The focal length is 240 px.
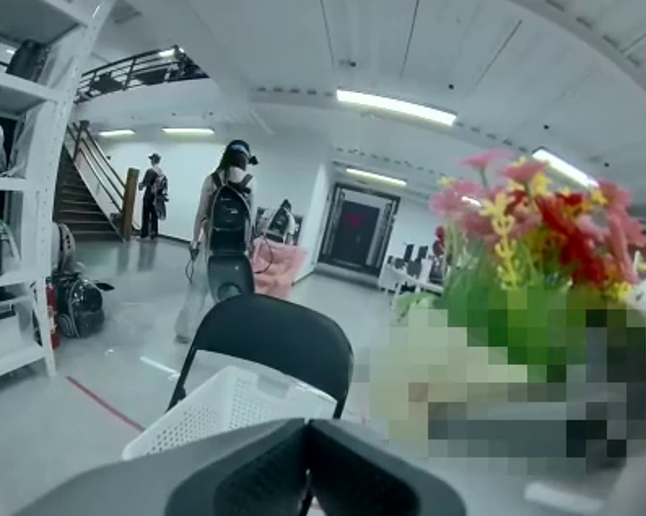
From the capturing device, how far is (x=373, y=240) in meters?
5.701

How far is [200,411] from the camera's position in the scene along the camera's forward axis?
1.397ft

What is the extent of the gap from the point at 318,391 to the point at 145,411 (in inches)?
40.26

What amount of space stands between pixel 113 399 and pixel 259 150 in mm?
4413

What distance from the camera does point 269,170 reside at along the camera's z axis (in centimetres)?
436.2

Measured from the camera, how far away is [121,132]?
438.7 cm

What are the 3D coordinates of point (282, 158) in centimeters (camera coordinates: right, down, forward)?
(-70.8, -180.6, 433.5)

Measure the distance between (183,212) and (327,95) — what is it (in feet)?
11.264

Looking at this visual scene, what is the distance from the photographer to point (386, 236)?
18.578 ft

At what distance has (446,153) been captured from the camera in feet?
12.436

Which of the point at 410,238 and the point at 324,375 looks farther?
the point at 410,238

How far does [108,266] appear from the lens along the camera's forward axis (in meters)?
2.636

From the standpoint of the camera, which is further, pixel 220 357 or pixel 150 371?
pixel 150 371

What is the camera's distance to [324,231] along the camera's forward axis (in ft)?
18.938

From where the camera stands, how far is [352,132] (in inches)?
158.67

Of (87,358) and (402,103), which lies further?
(402,103)

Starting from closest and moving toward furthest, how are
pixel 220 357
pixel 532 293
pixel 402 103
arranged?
pixel 532 293
pixel 220 357
pixel 402 103

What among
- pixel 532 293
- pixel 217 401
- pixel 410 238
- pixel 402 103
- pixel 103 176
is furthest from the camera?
pixel 410 238

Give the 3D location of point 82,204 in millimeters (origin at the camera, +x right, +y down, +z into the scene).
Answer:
(-4014, -1089, 3107)

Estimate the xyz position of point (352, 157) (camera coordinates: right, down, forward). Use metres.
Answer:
(0.602, -2.057, 4.934)

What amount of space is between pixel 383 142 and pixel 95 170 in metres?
5.300

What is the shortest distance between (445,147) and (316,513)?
14.670 ft

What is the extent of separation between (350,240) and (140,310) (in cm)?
458.9
